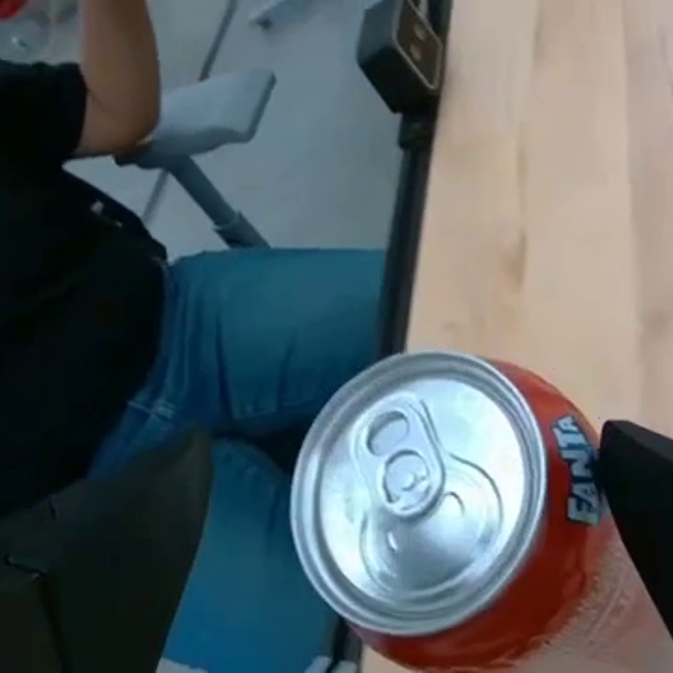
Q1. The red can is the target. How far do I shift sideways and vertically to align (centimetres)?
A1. right by 0.7cm / down by 1.4cm

